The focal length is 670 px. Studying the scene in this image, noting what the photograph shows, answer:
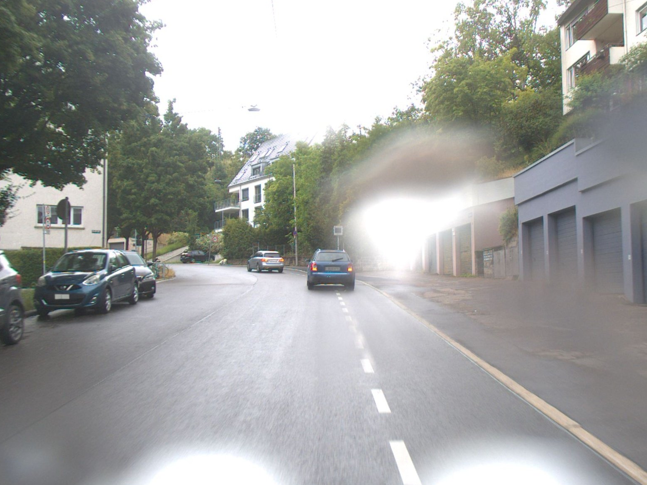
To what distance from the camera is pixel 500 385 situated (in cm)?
755

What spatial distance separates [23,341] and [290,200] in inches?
2156

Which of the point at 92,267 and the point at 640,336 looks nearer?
the point at 640,336

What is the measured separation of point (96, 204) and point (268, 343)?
37.1m

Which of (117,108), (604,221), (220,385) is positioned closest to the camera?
(220,385)

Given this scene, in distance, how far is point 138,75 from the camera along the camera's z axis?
17192mm

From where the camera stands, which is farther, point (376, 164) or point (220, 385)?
point (376, 164)

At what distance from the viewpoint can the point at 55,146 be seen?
67.0 feet

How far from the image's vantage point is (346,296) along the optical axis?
67.3 feet

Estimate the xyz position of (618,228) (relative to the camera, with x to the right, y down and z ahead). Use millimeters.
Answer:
(7795, -346, 17568)

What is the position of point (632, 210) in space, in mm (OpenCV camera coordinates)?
(7488, -744, 16104)

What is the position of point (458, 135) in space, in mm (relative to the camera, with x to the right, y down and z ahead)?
(7516, -5649, 37285)

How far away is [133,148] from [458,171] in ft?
73.3

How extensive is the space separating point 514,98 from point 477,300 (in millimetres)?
26480

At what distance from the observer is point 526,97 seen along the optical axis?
35.4 meters

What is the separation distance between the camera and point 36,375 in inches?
326

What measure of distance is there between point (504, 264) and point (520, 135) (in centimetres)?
1393

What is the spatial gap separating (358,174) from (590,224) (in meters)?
36.3

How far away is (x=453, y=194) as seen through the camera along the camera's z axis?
3471cm

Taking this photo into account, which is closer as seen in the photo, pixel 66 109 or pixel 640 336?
pixel 640 336

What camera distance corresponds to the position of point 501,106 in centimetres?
4198

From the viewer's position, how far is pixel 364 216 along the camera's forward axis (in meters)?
49.8

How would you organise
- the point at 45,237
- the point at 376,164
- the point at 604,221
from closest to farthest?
the point at 604,221, the point at 45,237, the point at 376,164
